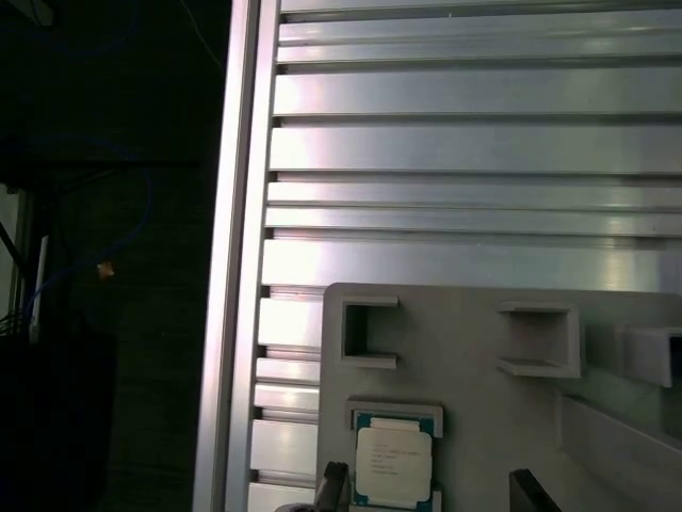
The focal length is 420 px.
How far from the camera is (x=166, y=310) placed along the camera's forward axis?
1.12 meters

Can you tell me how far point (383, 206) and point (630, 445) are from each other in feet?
0.59

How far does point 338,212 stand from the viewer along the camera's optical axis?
0.28 metres

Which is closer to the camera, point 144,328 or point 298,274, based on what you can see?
point 298,274

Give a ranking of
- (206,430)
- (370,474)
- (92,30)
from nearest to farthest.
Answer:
1. (370,474)
2. (206,430)
3. (92,30)

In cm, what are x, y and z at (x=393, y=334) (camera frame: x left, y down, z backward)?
(-3.2, 4.5, -26.2)

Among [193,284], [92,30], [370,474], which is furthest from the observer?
[92,30]

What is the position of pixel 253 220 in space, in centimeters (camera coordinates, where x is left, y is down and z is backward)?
(6.0, -2.8, -28.2)

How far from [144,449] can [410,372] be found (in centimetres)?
108.9

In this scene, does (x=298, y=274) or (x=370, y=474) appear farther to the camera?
(x=298, y=274)

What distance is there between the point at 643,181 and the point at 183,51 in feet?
4.13

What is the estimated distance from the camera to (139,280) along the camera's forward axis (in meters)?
1.14

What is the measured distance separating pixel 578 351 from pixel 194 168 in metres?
1.12

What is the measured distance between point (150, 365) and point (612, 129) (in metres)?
1.14

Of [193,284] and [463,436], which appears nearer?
[463,436]

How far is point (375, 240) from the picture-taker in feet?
0.90

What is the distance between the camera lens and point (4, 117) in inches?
48.44

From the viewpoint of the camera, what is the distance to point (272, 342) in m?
0.28

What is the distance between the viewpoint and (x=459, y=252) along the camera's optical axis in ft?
0.88

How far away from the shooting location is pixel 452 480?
25.1cm

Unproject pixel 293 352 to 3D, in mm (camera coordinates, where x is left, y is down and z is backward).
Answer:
(32, 59, -275)

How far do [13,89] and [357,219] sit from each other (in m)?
1.46

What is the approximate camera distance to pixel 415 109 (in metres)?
0.28
